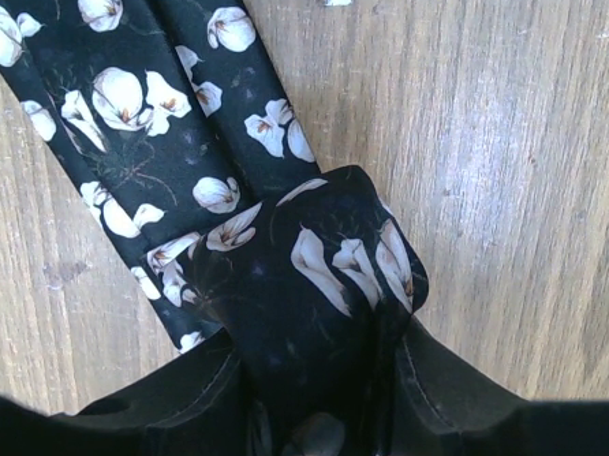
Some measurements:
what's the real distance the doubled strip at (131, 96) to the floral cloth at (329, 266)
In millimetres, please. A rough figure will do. Roughly 79 mm in a straight line.
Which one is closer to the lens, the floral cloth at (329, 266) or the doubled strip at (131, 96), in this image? the floral cloth
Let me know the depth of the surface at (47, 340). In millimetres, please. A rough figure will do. Looks like 185 mm.
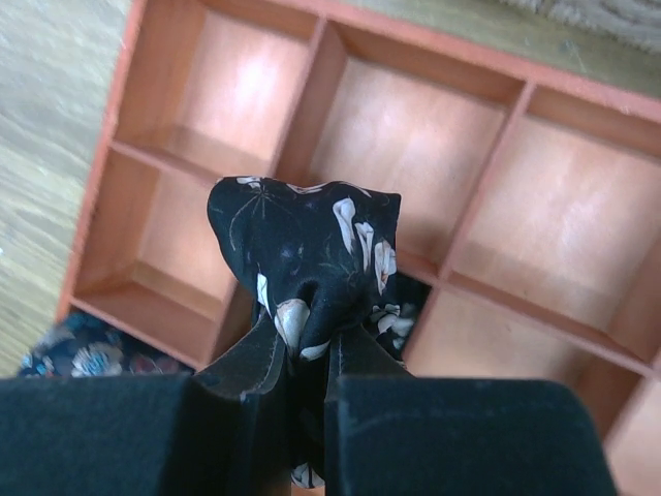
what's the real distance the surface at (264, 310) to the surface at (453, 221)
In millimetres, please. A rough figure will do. Roughly 124 mm in a straight line.
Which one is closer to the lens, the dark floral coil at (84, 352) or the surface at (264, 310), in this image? the surface at (264, 310)
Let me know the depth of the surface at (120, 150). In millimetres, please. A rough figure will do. Looks like 192 mm.
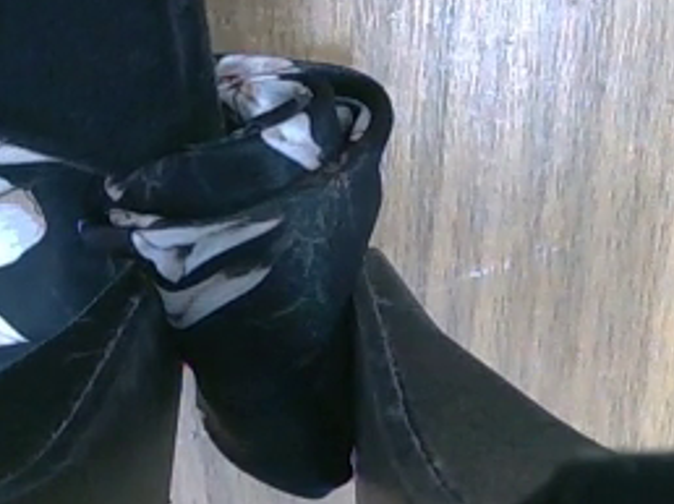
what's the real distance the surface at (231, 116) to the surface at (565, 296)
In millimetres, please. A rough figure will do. Roughly 67 mm in a straight line.
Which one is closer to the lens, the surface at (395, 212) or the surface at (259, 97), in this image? the surface at (259, 97)
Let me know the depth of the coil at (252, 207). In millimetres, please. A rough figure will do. Looks like 115 mm.
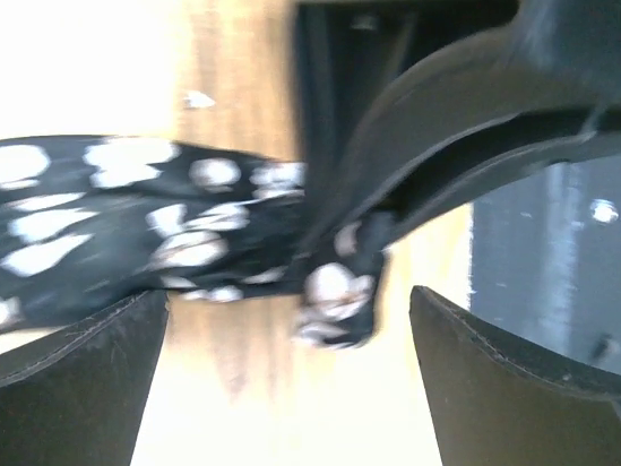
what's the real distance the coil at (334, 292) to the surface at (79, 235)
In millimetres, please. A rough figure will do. Roughly 79 mm in a straight line.
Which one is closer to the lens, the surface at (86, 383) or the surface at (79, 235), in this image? the surface at (86, 383)
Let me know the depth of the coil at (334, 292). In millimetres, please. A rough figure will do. Looks like 129 mm.
